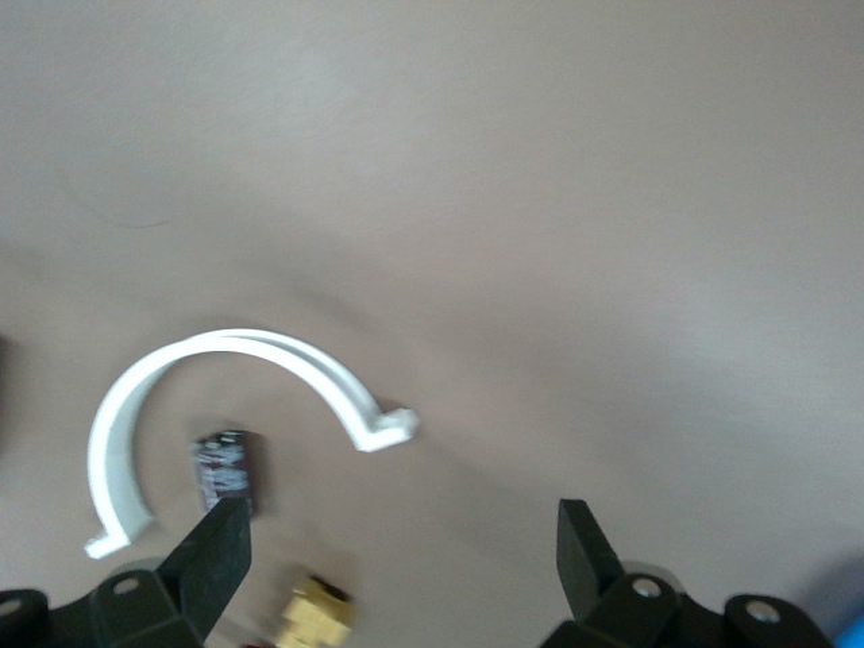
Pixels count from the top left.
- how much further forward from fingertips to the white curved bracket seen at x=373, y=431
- In the gripper's forward direction, the gap from the tips to the white curved bracket seen at x=373, y=431 measures 0.11 m.
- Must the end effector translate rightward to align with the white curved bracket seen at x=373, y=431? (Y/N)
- N.
